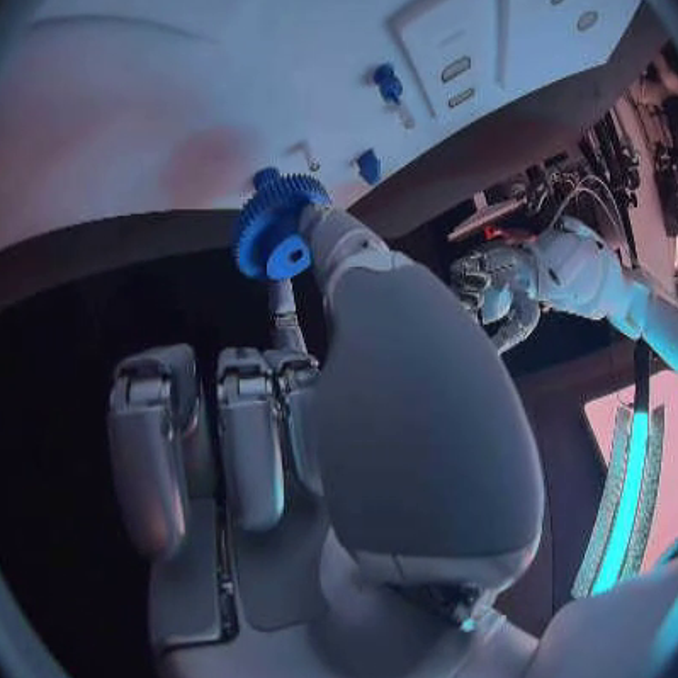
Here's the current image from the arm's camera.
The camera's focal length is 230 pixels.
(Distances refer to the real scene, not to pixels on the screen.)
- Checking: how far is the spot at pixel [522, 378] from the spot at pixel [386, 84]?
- roughly 3284 millimetres
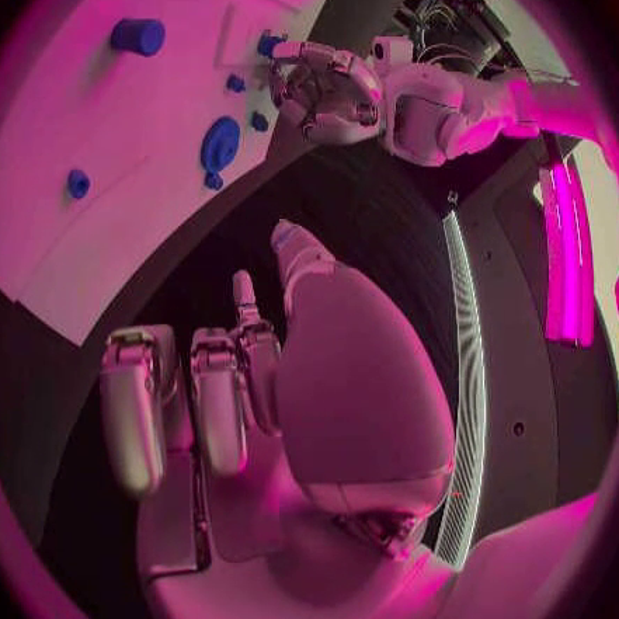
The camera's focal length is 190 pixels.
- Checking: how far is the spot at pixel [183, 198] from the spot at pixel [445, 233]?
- roughly 2960 millimetres
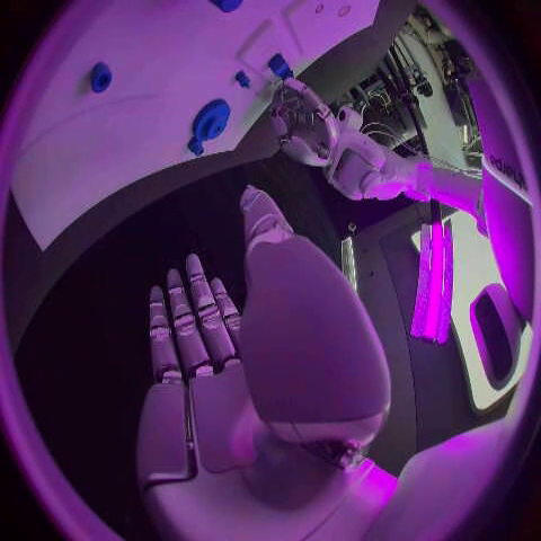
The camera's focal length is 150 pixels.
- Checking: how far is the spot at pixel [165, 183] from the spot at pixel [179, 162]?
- roughly 49 millimetres
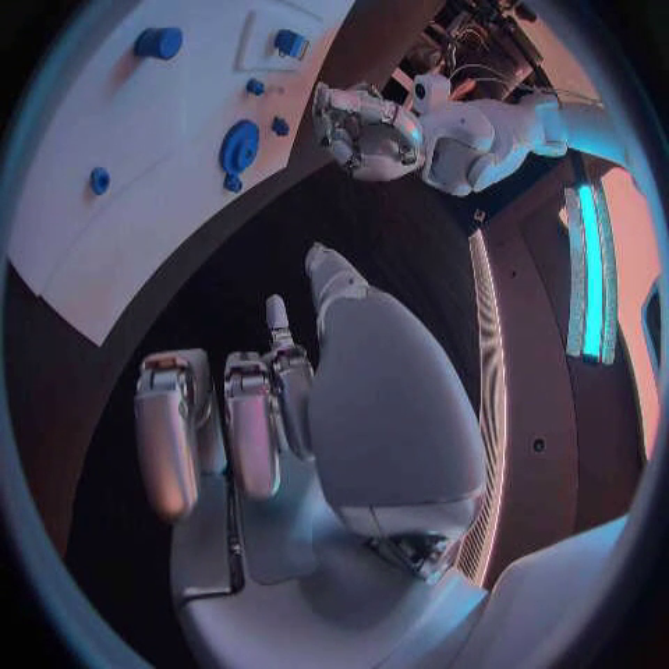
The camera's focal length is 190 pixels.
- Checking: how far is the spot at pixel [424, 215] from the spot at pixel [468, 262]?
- roughly 835 millimetres
